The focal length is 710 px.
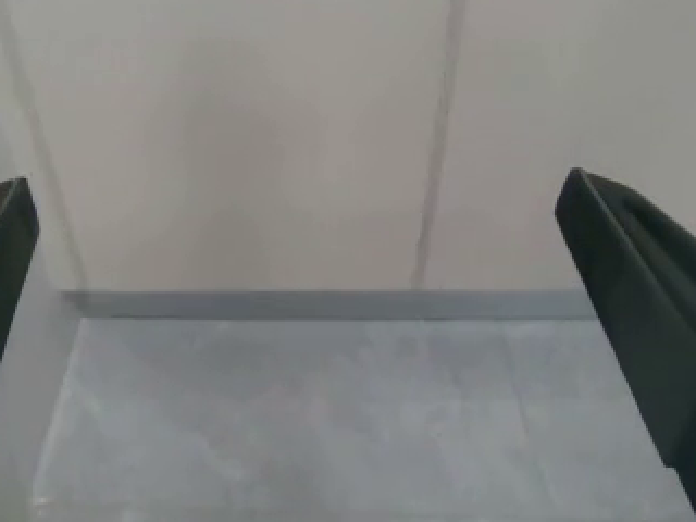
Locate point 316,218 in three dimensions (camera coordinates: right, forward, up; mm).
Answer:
(-37, 746, 44)

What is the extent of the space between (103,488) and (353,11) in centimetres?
56.7

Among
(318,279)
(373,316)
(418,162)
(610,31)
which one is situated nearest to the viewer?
(610,31)

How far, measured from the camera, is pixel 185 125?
25.75 inches

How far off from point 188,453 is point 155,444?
41 mm

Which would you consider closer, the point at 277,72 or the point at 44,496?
the point at 277,72

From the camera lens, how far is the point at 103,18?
1.885 feet

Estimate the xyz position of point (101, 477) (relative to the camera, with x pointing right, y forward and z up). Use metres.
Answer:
(-0.279, 0.761, -0.245)

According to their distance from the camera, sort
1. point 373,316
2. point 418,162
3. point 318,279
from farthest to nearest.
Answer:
point 373,316 → point 318,279 → point 418,162

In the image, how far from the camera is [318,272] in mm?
801

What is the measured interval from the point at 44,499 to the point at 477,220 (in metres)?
0.562

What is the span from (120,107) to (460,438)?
524 mm

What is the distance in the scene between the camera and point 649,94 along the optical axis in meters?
0.665

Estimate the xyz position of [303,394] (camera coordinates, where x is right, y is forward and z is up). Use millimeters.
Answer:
(-58, 851, -162)

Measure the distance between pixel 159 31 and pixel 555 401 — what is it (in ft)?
2.026

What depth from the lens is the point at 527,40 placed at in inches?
24.42

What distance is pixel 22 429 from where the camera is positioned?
28.16 inches

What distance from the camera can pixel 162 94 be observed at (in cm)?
63.1

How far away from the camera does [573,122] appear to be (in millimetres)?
682

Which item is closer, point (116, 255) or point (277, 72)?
point (277, 72)

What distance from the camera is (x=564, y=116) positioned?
2.221ft

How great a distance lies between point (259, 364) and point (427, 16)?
47.1 cm
